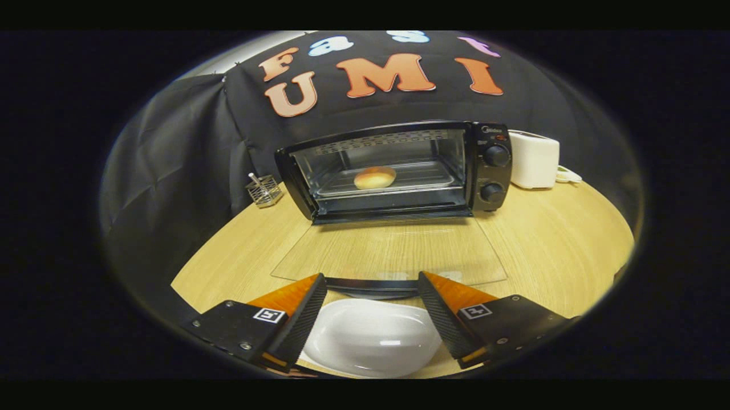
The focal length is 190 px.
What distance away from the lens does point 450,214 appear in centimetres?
28.5

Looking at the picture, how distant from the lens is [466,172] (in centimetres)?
25.1

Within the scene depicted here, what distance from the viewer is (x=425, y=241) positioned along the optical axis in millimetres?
285

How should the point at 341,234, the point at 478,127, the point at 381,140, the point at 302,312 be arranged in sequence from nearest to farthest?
the point at 302,312
the point at 478,127
the point at 381,140
the point at 341,234

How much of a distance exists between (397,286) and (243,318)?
15.9cm

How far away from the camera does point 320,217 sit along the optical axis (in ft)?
1.243

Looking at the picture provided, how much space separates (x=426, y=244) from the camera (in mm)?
278

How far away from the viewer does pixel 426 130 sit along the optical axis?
0.751 feet

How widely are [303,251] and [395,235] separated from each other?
0.178m

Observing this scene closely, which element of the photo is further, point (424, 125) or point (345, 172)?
point (345, 172)

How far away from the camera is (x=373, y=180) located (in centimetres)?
32.0

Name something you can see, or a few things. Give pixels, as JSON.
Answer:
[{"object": "white box", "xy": [534, 159]}, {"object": "black cloth wall", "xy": [189, 154]}, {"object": "small wire basket", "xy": [264, 191]}, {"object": "light wood table", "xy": [547, 245]}]

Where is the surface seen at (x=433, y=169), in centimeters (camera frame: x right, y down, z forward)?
(12.9, -10.2, 36.2)

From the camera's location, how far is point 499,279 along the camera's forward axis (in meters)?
0.178

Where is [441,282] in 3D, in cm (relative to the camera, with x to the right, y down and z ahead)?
(5.2, 5.8, 12.0)

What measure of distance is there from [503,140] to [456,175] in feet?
0.395

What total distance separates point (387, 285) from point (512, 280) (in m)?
0.160

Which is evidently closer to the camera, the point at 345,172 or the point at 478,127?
the point at 478,127
